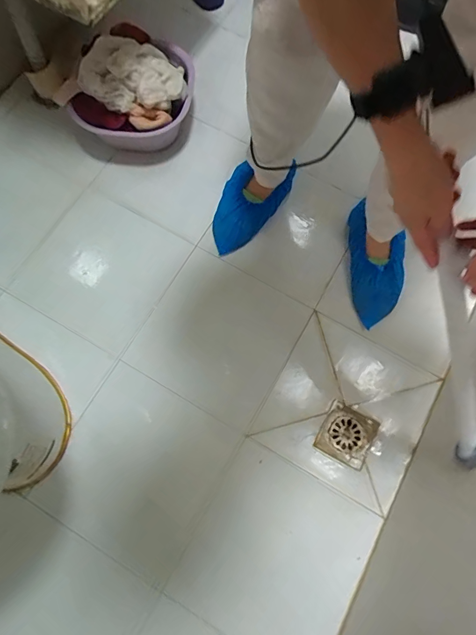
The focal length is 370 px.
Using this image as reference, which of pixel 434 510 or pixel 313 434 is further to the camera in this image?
pixel 313 434

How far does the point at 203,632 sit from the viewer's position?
62.7cm

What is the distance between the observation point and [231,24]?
40.07 inches

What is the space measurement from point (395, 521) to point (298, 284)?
0.48 meters

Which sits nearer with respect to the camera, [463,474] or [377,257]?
[463,474]

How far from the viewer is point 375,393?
29.74 inches

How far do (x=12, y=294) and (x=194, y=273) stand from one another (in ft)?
1.28

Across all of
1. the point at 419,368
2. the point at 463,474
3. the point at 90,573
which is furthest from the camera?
the point at 419,368

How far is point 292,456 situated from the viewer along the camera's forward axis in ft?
2.36

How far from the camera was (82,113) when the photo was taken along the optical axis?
80.2 cm

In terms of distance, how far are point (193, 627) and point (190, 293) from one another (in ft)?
1.98

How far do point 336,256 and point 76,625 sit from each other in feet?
2.72

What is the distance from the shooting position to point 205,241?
836 mm

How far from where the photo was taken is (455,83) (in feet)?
1.06

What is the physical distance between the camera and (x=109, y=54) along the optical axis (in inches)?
30.27

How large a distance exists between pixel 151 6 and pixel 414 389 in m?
1.20

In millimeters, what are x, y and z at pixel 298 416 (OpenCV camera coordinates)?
(120, 198, 740)

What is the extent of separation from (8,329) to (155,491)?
1.427 feet

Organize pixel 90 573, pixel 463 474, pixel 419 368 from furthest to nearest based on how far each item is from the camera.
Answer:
pixel 419 368
pixel 90 573
pixel 463 474

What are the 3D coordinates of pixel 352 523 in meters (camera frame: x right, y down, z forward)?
(0.209, 0.378, 0.682)

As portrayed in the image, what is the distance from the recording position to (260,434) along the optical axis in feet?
2.38

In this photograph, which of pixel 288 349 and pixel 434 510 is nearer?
pixel 434 510

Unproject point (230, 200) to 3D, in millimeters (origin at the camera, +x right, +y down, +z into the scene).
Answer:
(-17, -261, 828)
